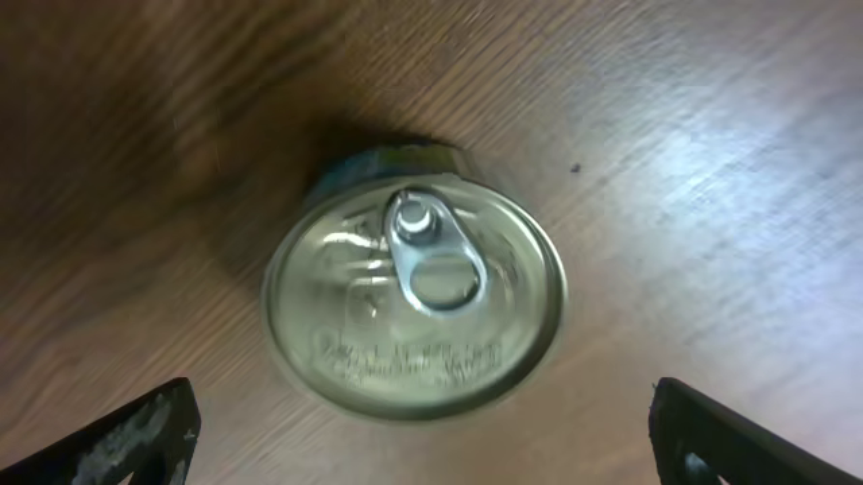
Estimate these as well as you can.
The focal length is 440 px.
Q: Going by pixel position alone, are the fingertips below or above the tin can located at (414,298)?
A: In the image, the fingertips are below the tin can located at (414,298).
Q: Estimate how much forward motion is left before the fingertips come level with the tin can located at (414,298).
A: Something like 2.1 centimetres.
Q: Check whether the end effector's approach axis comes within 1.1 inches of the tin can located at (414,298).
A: yes
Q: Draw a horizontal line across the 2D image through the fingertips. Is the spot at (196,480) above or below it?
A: In the 2D image, the spot at (196,480) is below the fingertips.
